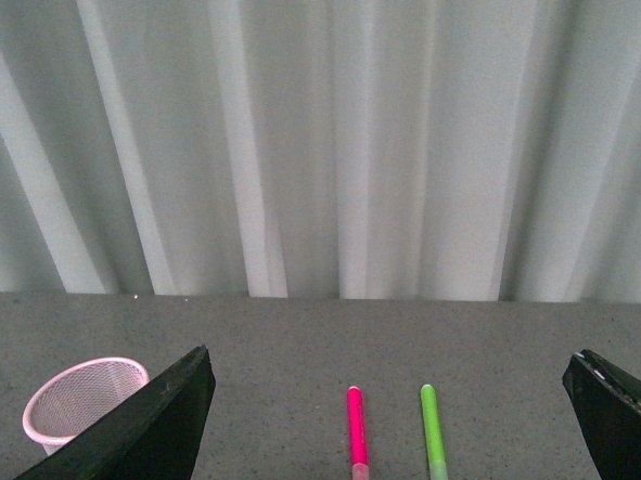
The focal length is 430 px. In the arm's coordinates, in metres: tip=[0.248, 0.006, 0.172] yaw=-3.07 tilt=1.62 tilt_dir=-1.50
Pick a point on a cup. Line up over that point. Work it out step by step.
Cup: at (79, 400)
Spot straight below the gripper: below the picture
Gap right in the picture ~ -0.244 m
Gap up in the picture ~ 0.194 m
Picture right, in the arm's axes = (cos(yaw), sin(yaw)) = (cos(-3.07), sin(-3.07)) = (-0.997, -0.072)
Picture up, in the arm's axes = (-sin(yaw), cos(yaw)) = (0.072, -0.997)
Move = gap right * picture right + gap up * picture up = -0.244 * (-0.997, -0.072) + 0.194 * (0.072, -0.997) = (0.257, -0.176) m
Target = tip + move = (0.248, 0.006) + (0.257, -0.176) = (0.505, -0.170) m
Distance to move = sqrt(0.257**2 + (-0.176)**2) = 0.311 m
Already lined up (within 0.02 m)? 0.311 >= 0.02, so no
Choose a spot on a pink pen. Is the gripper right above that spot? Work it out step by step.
Pink pen: at (357, 444)
Spot straight below the gripper: below the picture
Gap right in the picture ~ -0.007 m
Gap up in the picture ~ 0.212 m
Picture right, in the arm's axes = (cos(yaw), sin(yaw)) = (cos(-3.07), sin(-3.07)) = (-0.997, -0.072)
Picture up, in the arm's axes = (-sin(yaw), cos(yaw)) = (0.072, -0.997)
Move = gap right * picture right + gap up * picture up = -0.007 * (-0.997, -0.072) + 0.212 * (0.072, -0.997) = (0.022, -0.211) m
Target = tip + move = (0.248, 0.006) + (0.022, -0.211) = (0.270, -0.205) m
Distance to move = sqrt(0.022**2 + (-0.211)**2) = 0.212 m
Lined up (within 0.02 m)? 0.212 >= 0.02, so no
